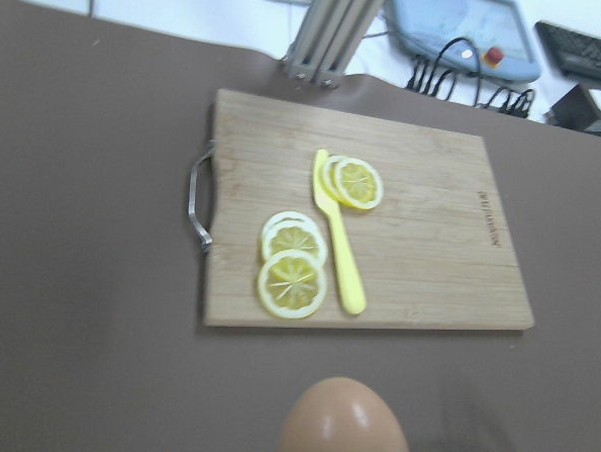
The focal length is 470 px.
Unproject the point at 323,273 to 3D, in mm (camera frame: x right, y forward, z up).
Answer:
(21, 416, -42)

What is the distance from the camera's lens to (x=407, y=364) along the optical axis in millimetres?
429

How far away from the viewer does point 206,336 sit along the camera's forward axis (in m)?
0.384

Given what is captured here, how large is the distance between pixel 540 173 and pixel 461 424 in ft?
1.081

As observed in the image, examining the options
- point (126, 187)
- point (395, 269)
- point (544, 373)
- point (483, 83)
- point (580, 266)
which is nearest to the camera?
point (126, 187)

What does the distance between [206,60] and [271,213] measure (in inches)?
7.46

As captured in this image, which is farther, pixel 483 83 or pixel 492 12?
pixel 492 12

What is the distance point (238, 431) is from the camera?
363 mm

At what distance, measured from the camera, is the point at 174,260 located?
1.311ft

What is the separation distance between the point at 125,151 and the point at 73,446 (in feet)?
0.792

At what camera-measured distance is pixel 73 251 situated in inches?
14.89

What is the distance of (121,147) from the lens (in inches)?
16.76

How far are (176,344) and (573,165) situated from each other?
538 mm

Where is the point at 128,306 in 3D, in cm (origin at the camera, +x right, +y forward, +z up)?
(-13.6, 37.5, -6.4)

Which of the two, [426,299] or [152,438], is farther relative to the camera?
[426,299]

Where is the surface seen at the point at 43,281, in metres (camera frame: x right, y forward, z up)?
(-0.197, 0.363, -0.043)

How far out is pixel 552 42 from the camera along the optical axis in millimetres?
844

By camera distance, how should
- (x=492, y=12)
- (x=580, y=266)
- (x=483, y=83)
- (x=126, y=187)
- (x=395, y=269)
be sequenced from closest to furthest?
(x=126, y=187) → (x=395, y=269) → (x=580, y=266) → (x=483, y=83) → (x=492, y=12)

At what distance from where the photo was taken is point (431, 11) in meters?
0.783

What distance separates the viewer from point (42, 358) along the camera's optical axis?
0.343 m

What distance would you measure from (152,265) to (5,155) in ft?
0.496

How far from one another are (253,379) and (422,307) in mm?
170

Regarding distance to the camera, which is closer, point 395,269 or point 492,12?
point 395,269
